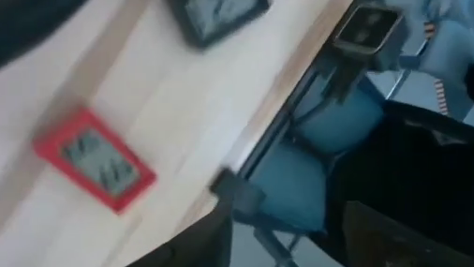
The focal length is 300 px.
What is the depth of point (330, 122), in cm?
65.8
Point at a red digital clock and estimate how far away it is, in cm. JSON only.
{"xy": [96, 159], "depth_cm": 17.7}
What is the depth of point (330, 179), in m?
0.73
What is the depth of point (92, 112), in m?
0.17
